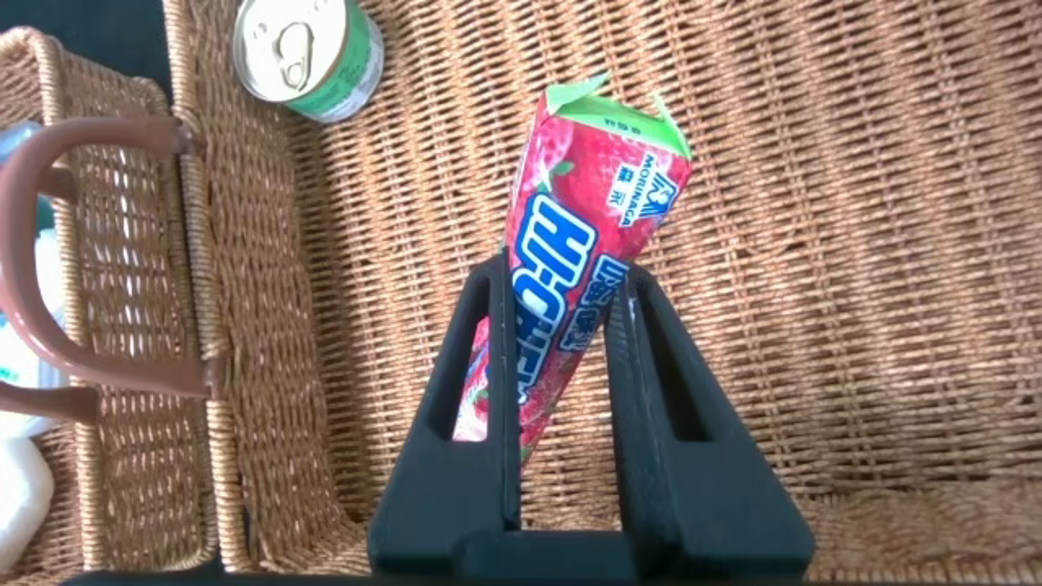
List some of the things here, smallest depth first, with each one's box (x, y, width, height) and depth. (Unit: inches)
1. brown mug: [0, 117, 208, 306]; 7.1 in
2. brown wicker basket: [164, 0, 878, 581]; 7.9 in
3. green tin can: [233, 0, 151, 122]; 9.5 in
4. brown wicker basket: [0, 29, 217, 555]; 10.1 in

